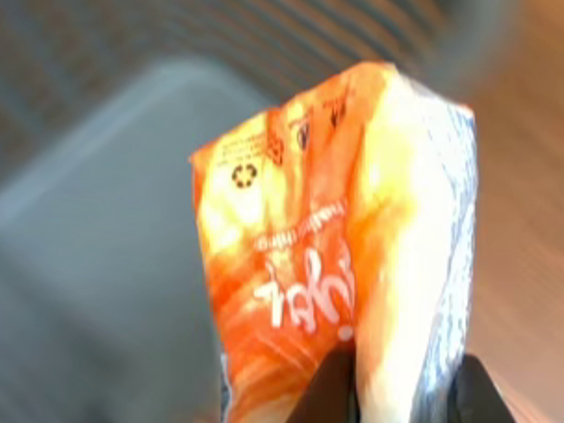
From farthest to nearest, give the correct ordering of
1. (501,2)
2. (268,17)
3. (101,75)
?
(101,75) > (268,17) > (501,2)

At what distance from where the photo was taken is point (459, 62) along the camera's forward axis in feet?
0.78

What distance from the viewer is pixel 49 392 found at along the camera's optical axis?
44.7 centimetres

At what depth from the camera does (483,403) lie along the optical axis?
68 millimetres

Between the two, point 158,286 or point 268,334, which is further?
point 158,286

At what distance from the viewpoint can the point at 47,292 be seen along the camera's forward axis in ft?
1.56

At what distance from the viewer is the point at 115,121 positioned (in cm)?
52.4

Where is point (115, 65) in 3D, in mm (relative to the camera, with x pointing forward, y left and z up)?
(500, 127, 115)

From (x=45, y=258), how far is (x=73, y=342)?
0.07 metres

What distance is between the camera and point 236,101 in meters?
0.53

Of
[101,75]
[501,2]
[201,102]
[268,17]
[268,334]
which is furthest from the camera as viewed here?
[201,102]

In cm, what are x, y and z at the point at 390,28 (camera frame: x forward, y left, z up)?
(33.8, -6.2, 10.6)

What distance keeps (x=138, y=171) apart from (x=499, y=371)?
0.33 metres

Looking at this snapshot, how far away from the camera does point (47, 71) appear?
0.46 m

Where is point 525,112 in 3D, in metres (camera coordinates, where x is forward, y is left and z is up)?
(0.541, -0.231, 0.094)

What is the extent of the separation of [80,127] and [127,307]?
0.495 feet

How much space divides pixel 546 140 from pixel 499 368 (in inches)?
8.54

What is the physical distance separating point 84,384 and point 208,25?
279 millimetres

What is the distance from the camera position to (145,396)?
0.44 meters

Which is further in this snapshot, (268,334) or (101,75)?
(101,75)

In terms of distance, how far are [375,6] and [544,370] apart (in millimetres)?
307

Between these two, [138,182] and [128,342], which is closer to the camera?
[128,342]

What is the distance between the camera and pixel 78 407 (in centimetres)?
44.1
